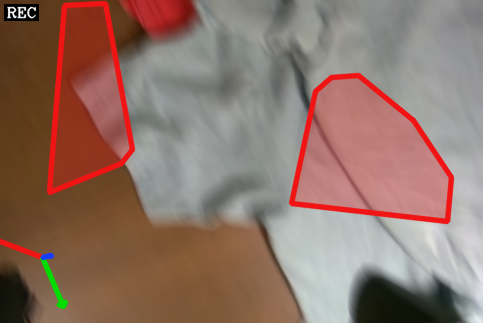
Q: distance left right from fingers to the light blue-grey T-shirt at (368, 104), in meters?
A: 0.144 metres right, roughly.
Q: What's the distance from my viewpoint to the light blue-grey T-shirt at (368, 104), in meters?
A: Estimated at 0.288 metres.
